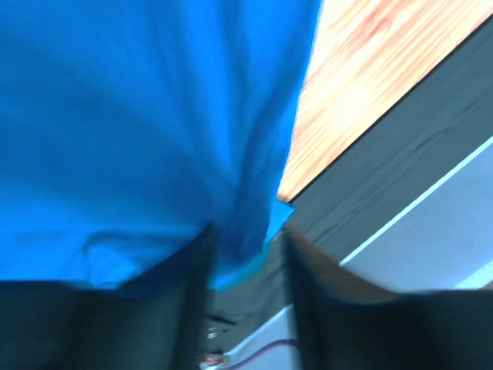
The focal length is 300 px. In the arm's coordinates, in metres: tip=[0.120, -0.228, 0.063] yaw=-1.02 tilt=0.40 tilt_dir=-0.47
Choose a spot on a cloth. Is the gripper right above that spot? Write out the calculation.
Cloth: at (148, 111)
Where the gripper would land: (222, 173)
Offset right in the image ≈ -0.036 m
Offset up in the image ≈ 0.044 m
Image right, in the arm's axes = (cos(yaw), sin(yaw)) = (cos(-1.02), sin(-1.02)) = (0.523, -0.852)
Image up, in the arm's axes = (-sin(yaw), cos(yaw)) = (0.852, 0.523)
Move = offset right × image right + offset up × image up = -0.036 × (0.523, -0.852) + 0.044 × (0.852, 0.523) = (0.019, 0.054) m
Goal = tip + move = (0.120, -0.228) + (0.019, 0.054) = (0.139, -0.174) m
Length of the move = √(0.019² + 0.054²) = 0.057 m
Lined up (within 0.02 m)? 0.057 ≥ 0.02, so no
